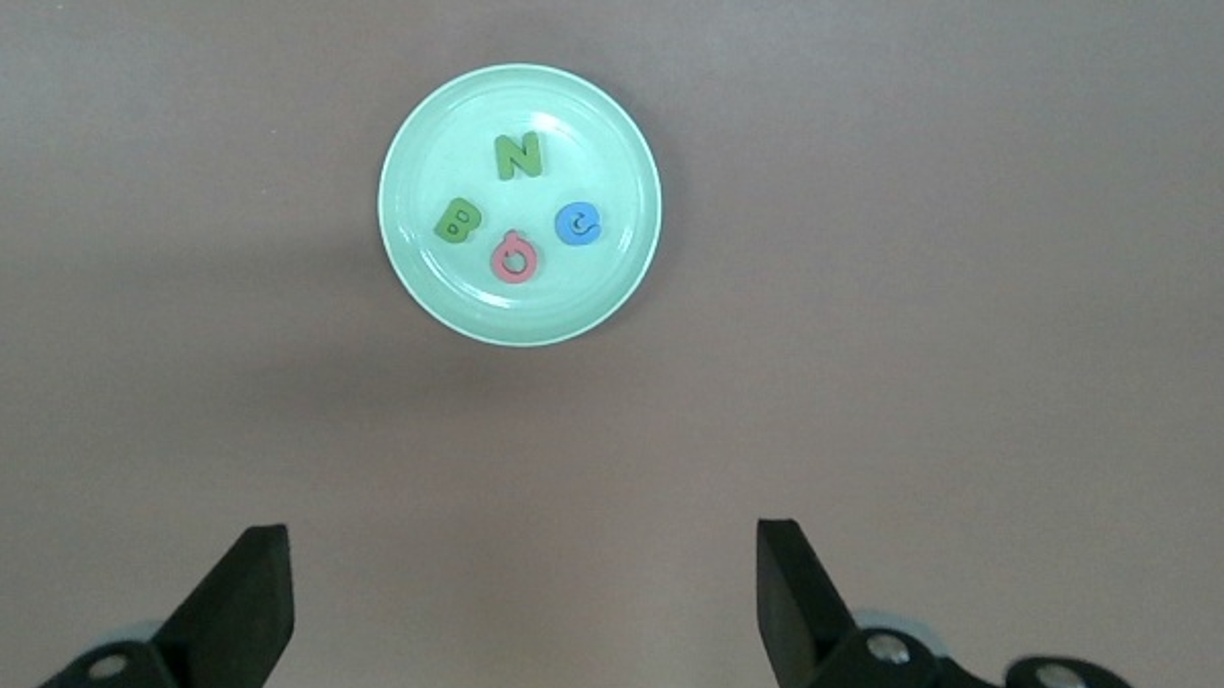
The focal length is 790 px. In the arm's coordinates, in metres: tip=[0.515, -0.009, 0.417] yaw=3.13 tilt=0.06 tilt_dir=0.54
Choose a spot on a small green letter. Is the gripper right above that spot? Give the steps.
Small green letter: at (511, 154)
Going straight down, the gripper lands at: (583, 247)
Offset right in the image ≈ -0.052 m
Offset up in the image ≈ 0.066 m
Image right, in the arm's axes = (cos(yaw), sin(yaw)) = (cos(3.13), sin(3.13)) = (-1.000, 0.012)
Image up, in the arm's axes = (-sin(yaw), cos(yaw)) = (-0.012, -1.000)
Move = offset right × image right + offset up × image up = -0.052 × (-1.000, 0.012) + 0.066 × (-0.012, -1.000) = (0.051, -0.067) m
Goal = tip + move = (0.515, -0.009) + (0.051, -0.067) = (0.566, -0.076) m
Length of the move = √(0.051² + (-0.067)²) = 0.084 m
Lined up (within 0.02 m)? 0.084 ≥ 0.02, so no
